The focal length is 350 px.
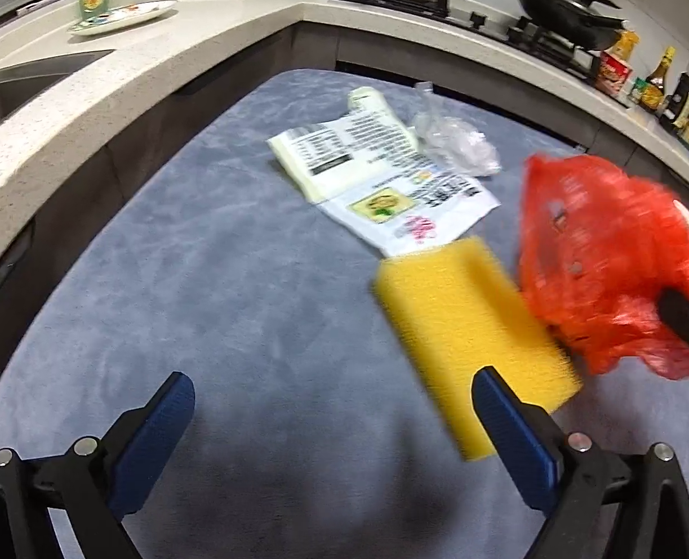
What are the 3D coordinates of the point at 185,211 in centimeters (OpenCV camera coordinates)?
(-11.9, -5.1, 23.8)

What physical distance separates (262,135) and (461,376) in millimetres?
280

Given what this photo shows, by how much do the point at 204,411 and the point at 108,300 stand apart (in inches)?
3.87

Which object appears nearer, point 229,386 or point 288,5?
point 229,386

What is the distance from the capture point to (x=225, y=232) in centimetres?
22.9

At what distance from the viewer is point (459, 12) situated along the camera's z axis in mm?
741

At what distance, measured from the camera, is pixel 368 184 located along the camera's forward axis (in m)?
0.276

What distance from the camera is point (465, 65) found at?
0.554m

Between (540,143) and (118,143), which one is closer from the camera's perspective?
(118,143)

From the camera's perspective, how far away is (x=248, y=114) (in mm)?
342

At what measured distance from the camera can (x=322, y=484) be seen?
0.143 meters

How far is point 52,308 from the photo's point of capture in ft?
0.560

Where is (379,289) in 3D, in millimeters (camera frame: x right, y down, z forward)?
(21, 6, 205)

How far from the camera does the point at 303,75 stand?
0.430m

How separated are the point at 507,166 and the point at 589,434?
0.284 m

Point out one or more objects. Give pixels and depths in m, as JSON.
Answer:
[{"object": "printed wrapper", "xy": [386, 181], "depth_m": 0.284}, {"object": "yellow sponge", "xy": [471, 333], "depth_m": 0.171}, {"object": "grey mat", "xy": [195, 265], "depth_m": 0.209}]

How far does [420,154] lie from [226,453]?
29.6cm

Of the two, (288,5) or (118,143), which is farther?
(288,5)
